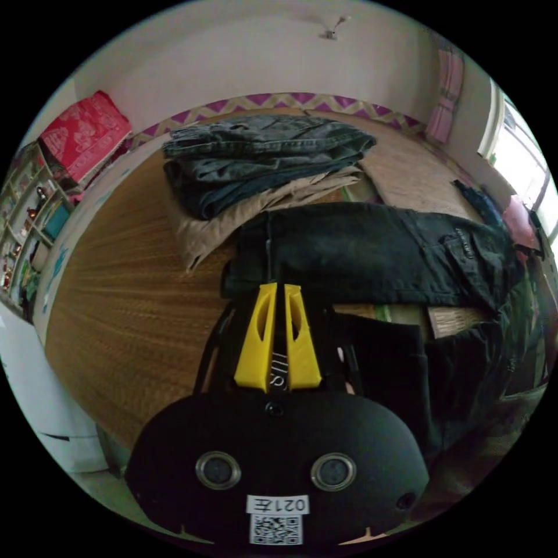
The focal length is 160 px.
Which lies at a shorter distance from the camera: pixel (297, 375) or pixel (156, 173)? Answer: Pixel (297, 375).
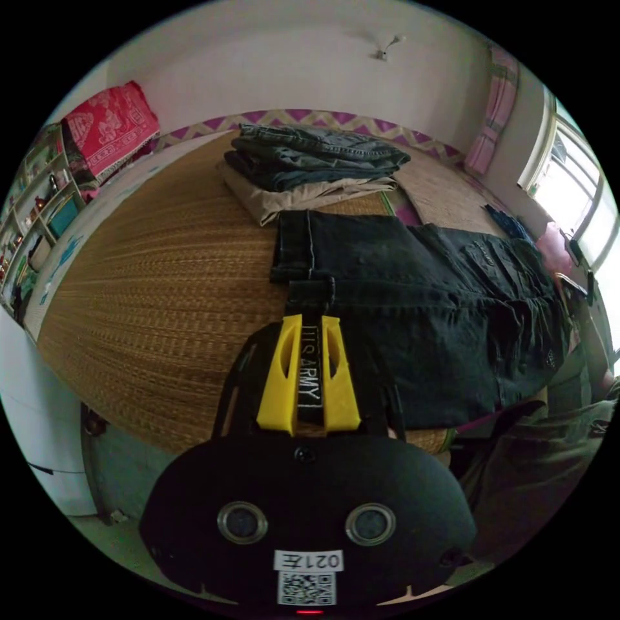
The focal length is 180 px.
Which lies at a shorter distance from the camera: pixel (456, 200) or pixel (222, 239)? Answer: Pixel (222, 239).
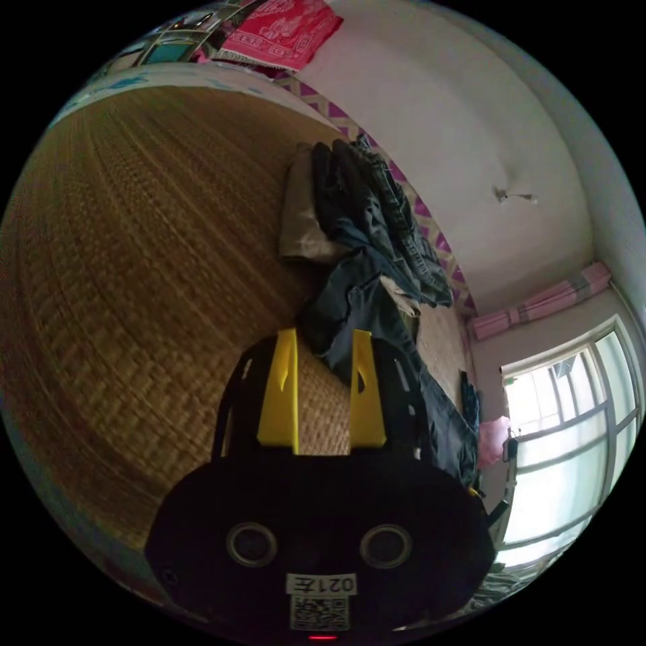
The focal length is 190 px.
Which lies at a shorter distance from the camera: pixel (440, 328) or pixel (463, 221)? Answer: Pixel (440, 328).
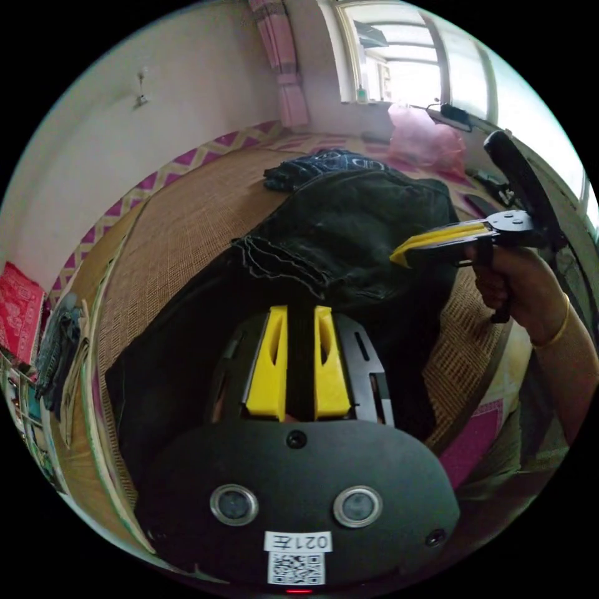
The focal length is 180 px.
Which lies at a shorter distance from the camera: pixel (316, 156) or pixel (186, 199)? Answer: Pixel (316, 156).
